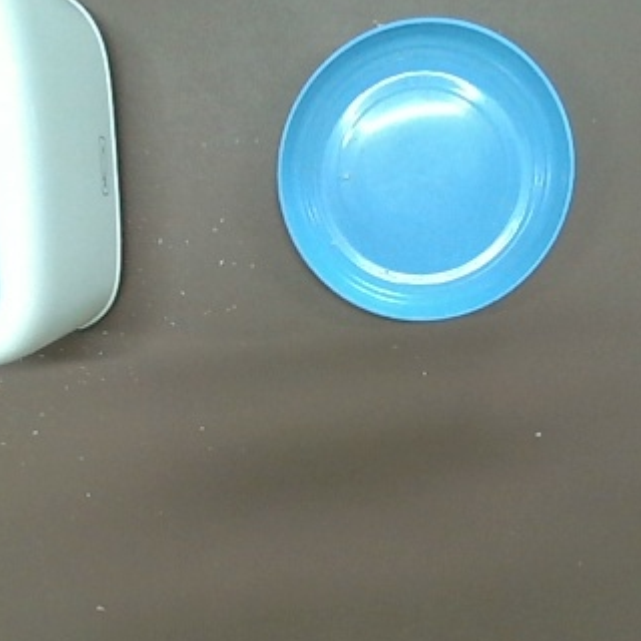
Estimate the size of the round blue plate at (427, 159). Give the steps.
Actual span ≈ 19.6 cm
Opposite edges: (426, 19), (426, 319)
Apparent span = 319 - 19 = 300 px
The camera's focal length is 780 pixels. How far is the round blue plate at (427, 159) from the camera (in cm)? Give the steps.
Depth = focal length * actual span / apparent span = 780 * 19.6 / 300 = 51.0 cm
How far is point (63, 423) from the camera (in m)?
0.599
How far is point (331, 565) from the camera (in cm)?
62.2
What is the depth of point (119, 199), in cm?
53.8
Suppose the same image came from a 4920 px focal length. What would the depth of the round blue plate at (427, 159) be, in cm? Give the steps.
Depth = focal length * actual span / apparent span = 4920 * 19.6 / 300 = 321.4 cm
